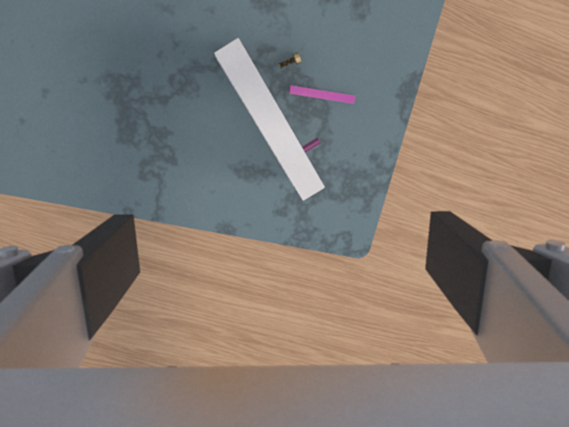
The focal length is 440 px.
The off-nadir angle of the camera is 18 deg.
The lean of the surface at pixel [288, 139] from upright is 90 deg.
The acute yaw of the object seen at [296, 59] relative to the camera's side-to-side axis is 23 deg.
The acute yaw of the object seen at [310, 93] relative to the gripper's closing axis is 9 deg.
